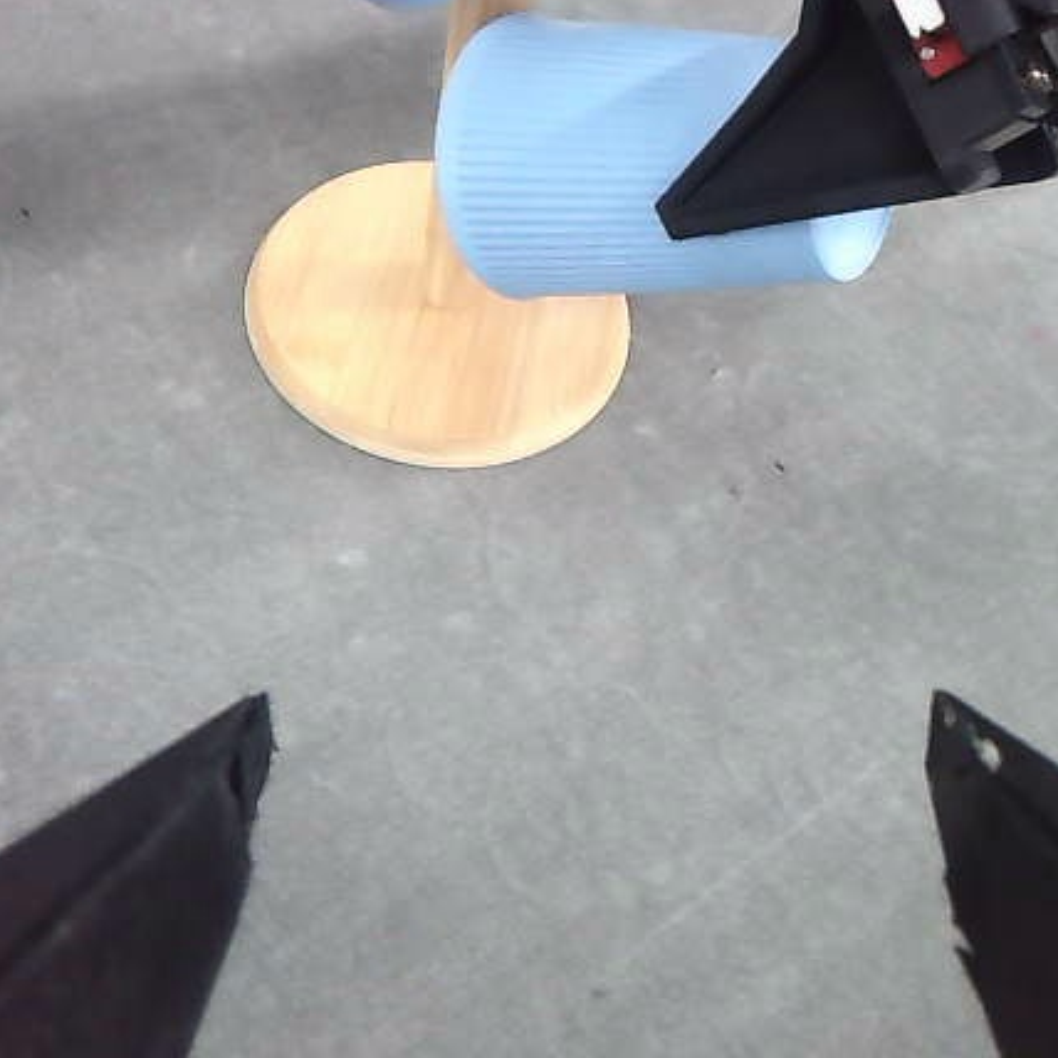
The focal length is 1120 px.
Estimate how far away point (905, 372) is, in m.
0.50
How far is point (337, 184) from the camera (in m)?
0.47
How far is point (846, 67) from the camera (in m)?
0.25
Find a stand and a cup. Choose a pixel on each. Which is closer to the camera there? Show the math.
Stand: pixel (381, 339), depth ≈ 43.4 cm
Cup: pixel (569, 119), depth ≈ 29.8 cm
Compare the depths: 29.8 < 43.4
Closer: cup
